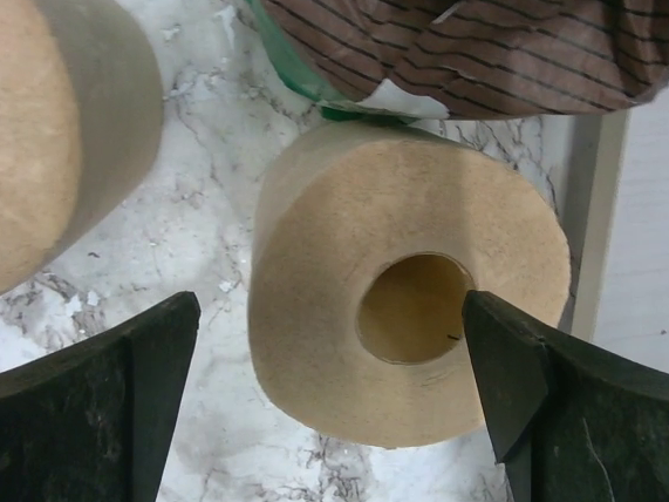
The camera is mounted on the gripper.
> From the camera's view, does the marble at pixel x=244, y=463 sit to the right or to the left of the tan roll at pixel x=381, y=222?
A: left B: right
A
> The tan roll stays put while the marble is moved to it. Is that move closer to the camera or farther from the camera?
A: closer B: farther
A
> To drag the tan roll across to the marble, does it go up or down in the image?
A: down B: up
A
